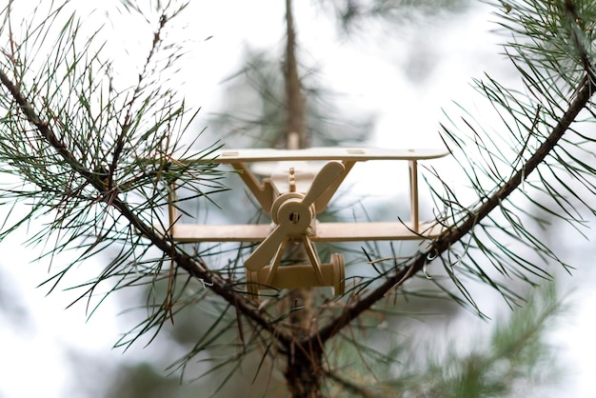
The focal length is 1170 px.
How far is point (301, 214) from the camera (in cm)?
72.0
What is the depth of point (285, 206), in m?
0.719
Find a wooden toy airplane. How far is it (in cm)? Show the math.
Position in the image: (302, 210)
Edges: (176, 241), (447, 153)
Size in pixels = sqrt((447 - 176)^2 + (241 - 153)^2) = 285 px
Actual size: about 18.0 cm
Distance = focal length * actual size / size in pixels = 1170 * 18.0 / 285 = 73.9 cm
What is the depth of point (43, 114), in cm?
66.9
